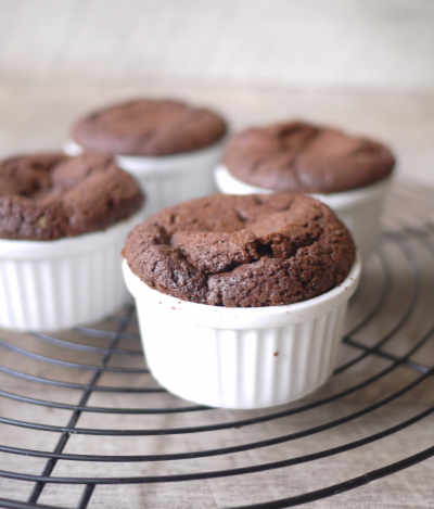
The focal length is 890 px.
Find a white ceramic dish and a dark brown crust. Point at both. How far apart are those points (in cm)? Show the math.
White ceramic dish: at (240, 346), depth ≈ 33.9 cm
Dark brown crust: at (242, 250), depth ≈ 33.8 cm
Gap across the image ≈ 3.7 cm
Depth gap = 33.9 − 33.8 = 0.1 cm
Distance = √(gap across the image² + depth gap²) = √(3.7² + 0.1²) = 3.7 cm
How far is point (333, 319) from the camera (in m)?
0.352
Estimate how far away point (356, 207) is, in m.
0.438
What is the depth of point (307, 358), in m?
0.350
